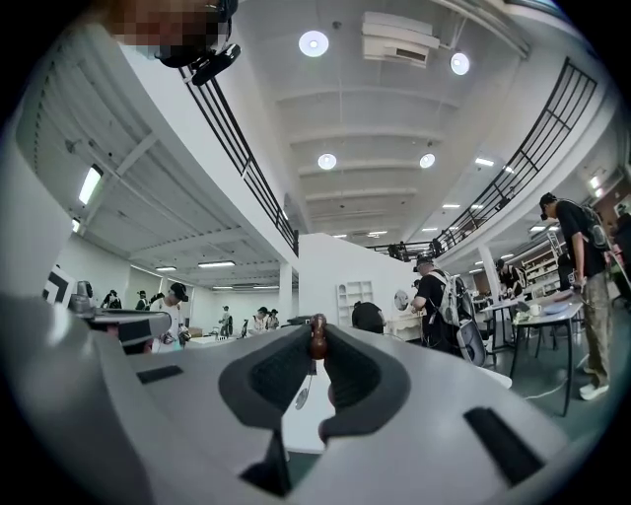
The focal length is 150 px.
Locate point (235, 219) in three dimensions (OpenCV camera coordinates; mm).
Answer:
(-1224, -483, 1999)

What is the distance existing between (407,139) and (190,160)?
22.308 ft

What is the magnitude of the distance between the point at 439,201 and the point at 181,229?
30.934 ft

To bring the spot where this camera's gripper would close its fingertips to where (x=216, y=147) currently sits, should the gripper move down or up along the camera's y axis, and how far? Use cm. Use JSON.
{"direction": "up", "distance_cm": 127.3}

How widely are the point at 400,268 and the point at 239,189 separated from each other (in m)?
4.834

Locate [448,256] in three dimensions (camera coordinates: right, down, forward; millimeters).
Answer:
(5833, 213, 5430)

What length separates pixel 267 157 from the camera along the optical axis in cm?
361.3

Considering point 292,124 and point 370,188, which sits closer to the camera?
point 292,124

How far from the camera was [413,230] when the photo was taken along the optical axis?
8.442 m

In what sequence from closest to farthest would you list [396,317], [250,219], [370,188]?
[250,219] < [396,317] < [370,188]

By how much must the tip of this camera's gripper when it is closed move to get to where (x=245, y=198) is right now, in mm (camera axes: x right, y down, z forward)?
(-1059, -843, 1894)

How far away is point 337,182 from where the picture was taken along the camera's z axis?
22.026ft

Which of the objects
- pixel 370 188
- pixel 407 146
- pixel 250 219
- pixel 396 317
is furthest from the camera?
pixel 370 188

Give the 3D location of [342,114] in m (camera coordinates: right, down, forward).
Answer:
(0.788, -4.443, 3.762)

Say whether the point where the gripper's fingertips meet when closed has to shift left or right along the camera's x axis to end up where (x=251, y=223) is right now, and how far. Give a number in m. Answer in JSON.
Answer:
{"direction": "left", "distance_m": 1.007}

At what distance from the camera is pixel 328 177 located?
6.401 metres

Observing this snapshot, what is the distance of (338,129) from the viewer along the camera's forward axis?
4.235 meters

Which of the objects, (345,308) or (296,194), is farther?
(296,194)

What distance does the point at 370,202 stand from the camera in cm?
777.1

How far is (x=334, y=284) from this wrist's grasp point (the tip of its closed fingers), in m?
4.496

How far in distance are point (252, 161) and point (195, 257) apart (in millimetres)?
3419

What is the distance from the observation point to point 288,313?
138.03 inches

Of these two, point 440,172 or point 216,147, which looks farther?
point 440,172

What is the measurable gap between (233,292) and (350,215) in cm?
783.3

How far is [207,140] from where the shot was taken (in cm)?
115.8

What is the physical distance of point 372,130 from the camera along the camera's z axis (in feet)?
13.719

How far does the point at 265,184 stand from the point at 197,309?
24.915 ft
